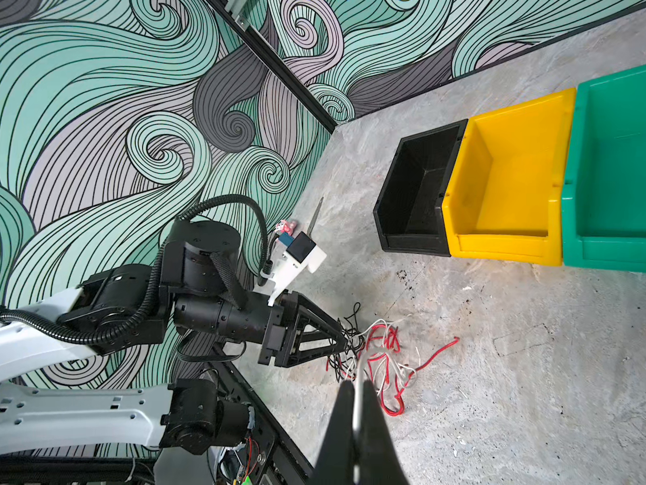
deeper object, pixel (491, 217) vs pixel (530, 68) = pixel (530, 68)
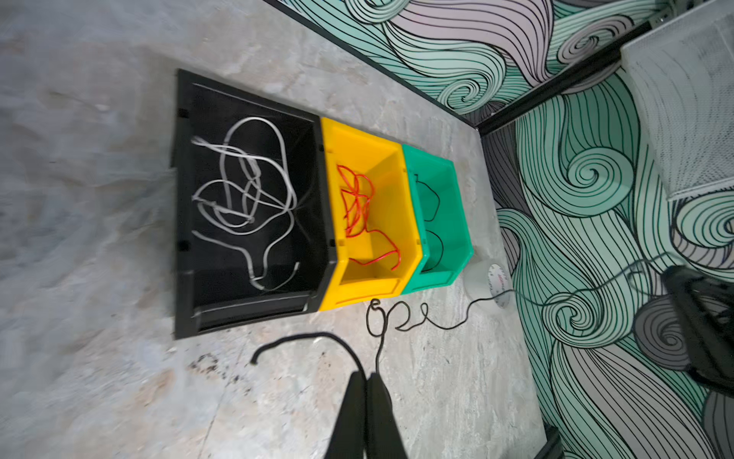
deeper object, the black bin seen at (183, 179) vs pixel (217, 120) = pixel (217, 120)
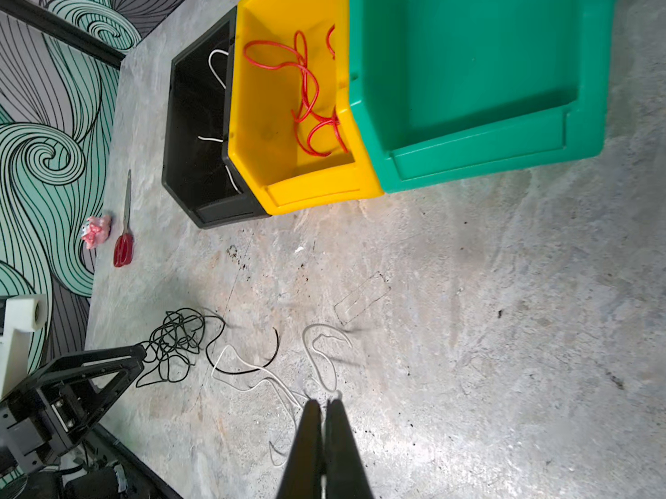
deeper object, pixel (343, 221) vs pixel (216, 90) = pixel (216, 90)
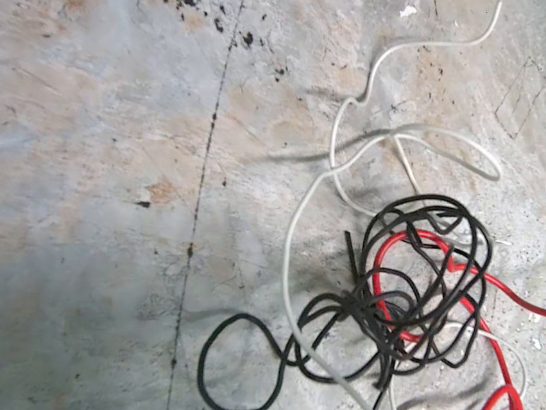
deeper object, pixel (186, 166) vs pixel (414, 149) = pixel (414, 149)
